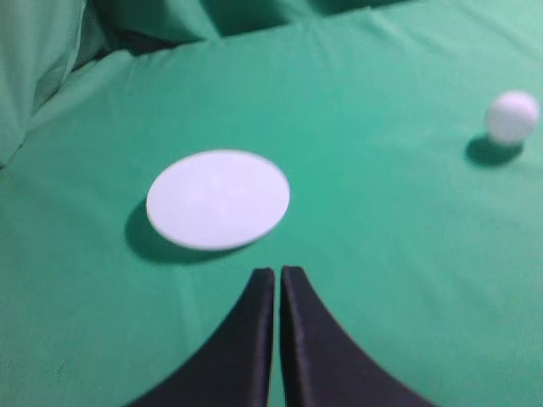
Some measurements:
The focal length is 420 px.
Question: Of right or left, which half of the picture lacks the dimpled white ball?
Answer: left

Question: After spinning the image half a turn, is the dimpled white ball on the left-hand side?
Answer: yes

